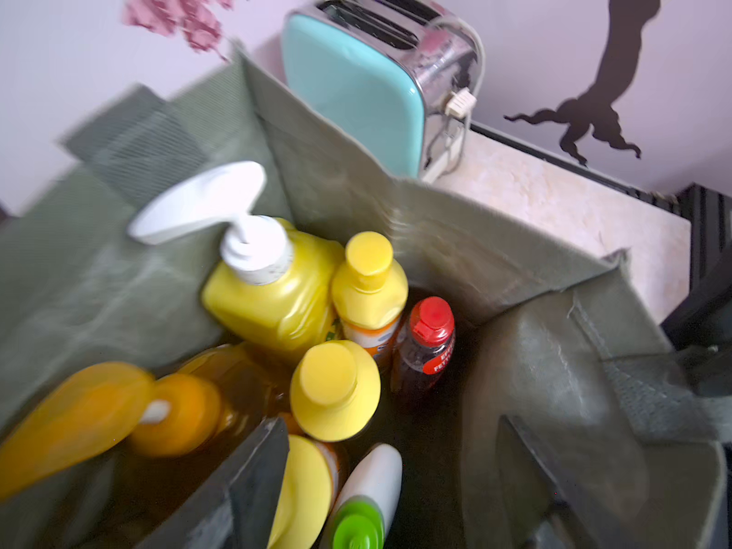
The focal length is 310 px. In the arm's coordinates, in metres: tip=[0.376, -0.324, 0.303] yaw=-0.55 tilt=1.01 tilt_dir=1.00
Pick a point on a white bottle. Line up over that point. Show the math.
White bottle: at (359, 521)
Where the gripper would land: (383, 449)
Gap right in the picture ≈ -0.011 m
Gap up in the picture ≈ -0.031 m
Picture right, in the arm's axes = (cos(yaw), sin(yaw)) = (cos(-0.55), sin(-0.55)) = (0.853, -0.523)
Picture up, in the arm's axes = (-sin(yaw), cos(yaw)) = (0.523, 0.853)
Move = gap right · picture right + gap up · picture up = -0.011 · (0.853, -0.523) + (-0.031) · (0.523, 0.853) = (-0.026, -0.021) m
Goal = tip + move = (0.376, -0.324) + (-0.026, -0.021) = (0.350, -0.345) m
Length of the move = √((-0.026)² + (-0.021)²) = 0.033 m
Lined up before the move (within 0.02 m)? 0.033 ≥ 0.02, so no
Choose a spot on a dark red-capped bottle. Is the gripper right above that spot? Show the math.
Dark red-capped bottle: at (427, 336)
Where the gripper would land: (383, 449)
Gap right in the picture ≈ 0.029 m
Gap up in the picture ≈ 0.060 m
Picture right, in the arm's axes = (cos(yaw), sin(yaw)) = (cos(-0.55), sin(-0.55)) = (0.853, -0.523)
Picture up, in the arm's axes = (-sin(yaw), cos(yaw)) = (0.523, 0.853)
Move = gap right · picture right + gap up · picture up = 0.029 · (0.853, -0.523) + 0.060 · (0.523, 0.853) = (0.056, 0.036) m
Goal = tip + move = (0.376, -0.324) + (0.056, 0.036) = (0.432, -0.288) m
Length of the move = √(0.056² + 0.036²) = 0.067 m
Lined up (within 0.02 m)? 0.067 ≥ 0.02, so no
